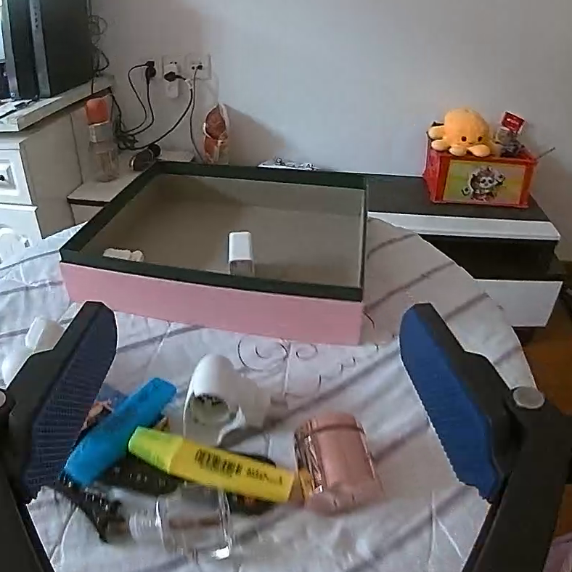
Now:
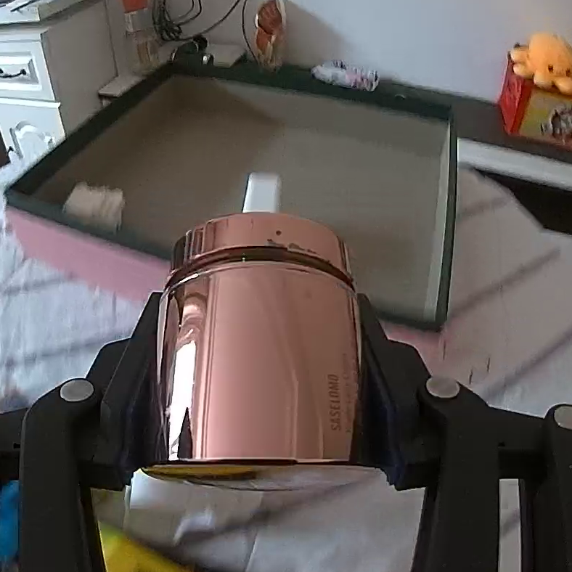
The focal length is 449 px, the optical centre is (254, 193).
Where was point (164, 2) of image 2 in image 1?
[120, 115]
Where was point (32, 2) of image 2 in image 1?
[9, 113]
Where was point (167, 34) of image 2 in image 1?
[123, 144]
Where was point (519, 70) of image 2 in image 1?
[437, 145]
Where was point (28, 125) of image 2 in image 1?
[5, 228]
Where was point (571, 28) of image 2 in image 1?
[483, 103]
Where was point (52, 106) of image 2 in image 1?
[29, 209]
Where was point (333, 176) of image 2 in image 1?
[284, 234]
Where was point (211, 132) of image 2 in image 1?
[192, 213]
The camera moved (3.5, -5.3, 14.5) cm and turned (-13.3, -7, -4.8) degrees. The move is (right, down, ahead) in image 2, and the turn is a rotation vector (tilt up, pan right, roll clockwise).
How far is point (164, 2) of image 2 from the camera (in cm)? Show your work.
Match in image 1: (120, 115)
Lens distortion: too large to triangulate
Estimated depth ~ 133.0 cm
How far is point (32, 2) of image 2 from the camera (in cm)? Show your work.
Match in image 1: (9, 113)
Lens distortion: too large to triangulate
Estimated depth ~ 91.8 cm
